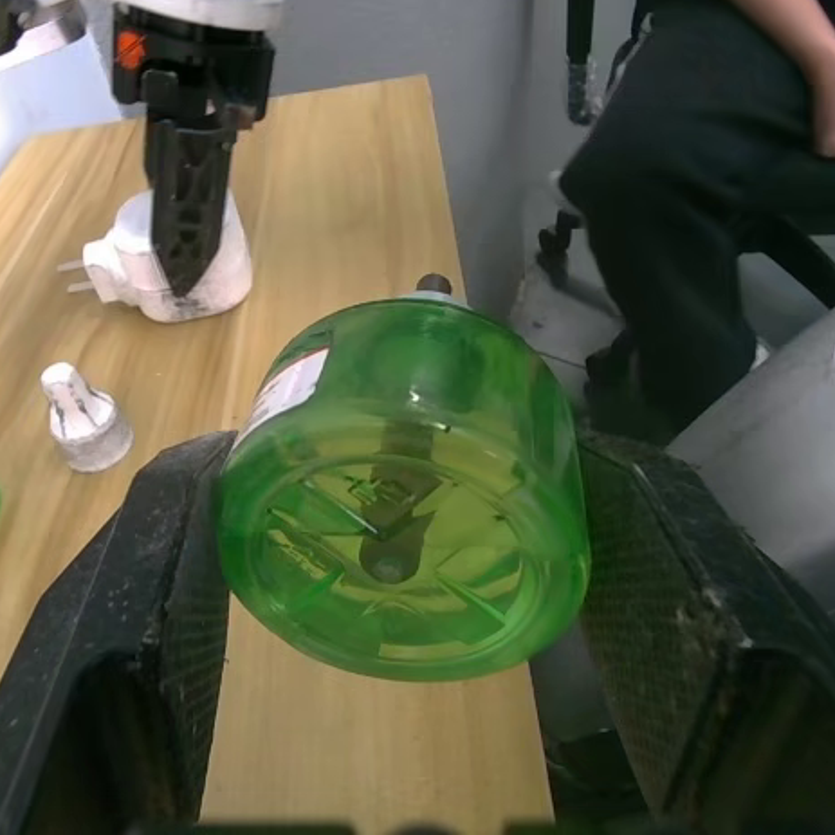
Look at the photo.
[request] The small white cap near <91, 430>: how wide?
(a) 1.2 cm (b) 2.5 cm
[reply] (b) 2.5 cm
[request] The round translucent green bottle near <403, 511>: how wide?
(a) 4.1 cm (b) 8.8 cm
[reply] (a) 4.1 cm
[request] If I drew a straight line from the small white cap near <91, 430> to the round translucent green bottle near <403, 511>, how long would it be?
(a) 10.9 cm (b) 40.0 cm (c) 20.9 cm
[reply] (c) 20.9 cm
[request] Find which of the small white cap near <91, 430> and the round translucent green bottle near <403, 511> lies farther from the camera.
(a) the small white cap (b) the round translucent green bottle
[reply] (a) the small white cap
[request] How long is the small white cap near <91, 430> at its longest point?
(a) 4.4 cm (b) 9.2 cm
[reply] (a) 4.4 cm
